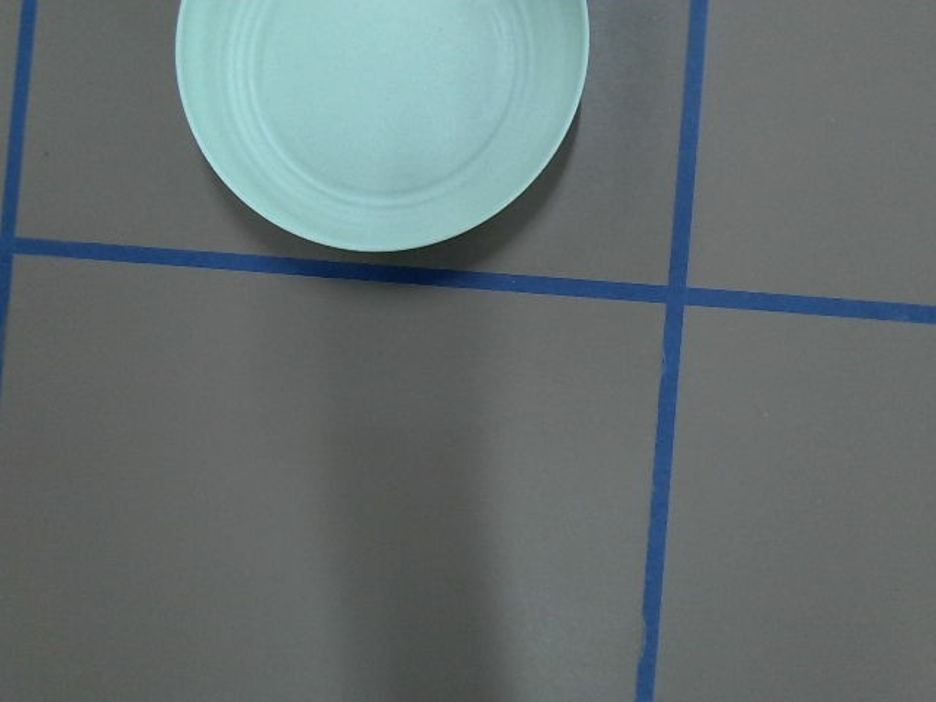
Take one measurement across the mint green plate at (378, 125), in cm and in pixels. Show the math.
Actual size ≈ 20.9 cm
Opposite edges: (192, 125), (568, 125)
Apparent size = 568 - 192 = 376 px
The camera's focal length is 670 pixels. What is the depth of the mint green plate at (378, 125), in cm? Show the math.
Depth = focal length · actual size / apparent size = 670 · 20.9 / 376 = 37.2 cm
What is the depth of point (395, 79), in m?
0.393
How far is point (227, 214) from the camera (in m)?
0.407
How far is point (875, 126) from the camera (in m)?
0.377
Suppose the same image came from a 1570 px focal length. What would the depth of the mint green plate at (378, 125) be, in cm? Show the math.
Depth = focal length · actual size / apparent size = 1570 · 20.9 / 376 = 87.3 cm
